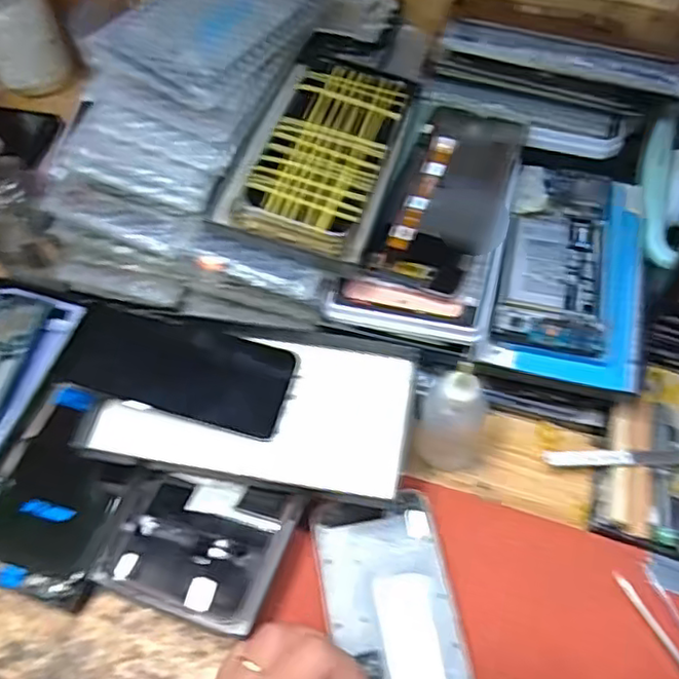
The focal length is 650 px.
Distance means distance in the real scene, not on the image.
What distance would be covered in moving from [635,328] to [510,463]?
0.395ft

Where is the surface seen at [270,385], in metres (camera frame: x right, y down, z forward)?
(-0.044, 0.029, 0.416)

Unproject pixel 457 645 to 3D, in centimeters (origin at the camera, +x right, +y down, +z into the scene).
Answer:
(6.3, 16.4, 35.1)

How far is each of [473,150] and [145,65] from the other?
22.0 centimetres

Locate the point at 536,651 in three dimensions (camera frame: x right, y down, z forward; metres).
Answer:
(0.108, 0.171, 0.357)

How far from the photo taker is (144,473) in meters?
0.389

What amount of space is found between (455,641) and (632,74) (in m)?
0.365

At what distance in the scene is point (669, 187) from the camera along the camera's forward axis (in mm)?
450

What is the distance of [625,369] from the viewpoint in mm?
412

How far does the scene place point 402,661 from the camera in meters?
0.348

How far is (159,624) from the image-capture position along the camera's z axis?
37.4 cm

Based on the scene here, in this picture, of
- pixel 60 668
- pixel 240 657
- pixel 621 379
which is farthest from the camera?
pixel 621 379

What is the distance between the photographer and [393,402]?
0.405 meters

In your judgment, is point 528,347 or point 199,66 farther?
point 528,347

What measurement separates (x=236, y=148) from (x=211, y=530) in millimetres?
230

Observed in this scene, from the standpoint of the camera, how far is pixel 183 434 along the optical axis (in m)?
0.395

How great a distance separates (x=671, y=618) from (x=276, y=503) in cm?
22.7

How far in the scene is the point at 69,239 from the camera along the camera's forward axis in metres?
0.440

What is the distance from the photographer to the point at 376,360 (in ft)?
1.392

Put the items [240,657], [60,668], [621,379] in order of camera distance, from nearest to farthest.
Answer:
1. [240,657]
2. [60,668]
3. [621,379]

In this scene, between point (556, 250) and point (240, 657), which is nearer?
point (240, 657)

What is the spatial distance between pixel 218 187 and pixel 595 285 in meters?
0.251

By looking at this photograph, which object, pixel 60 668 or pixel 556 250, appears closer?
pixel 60 668
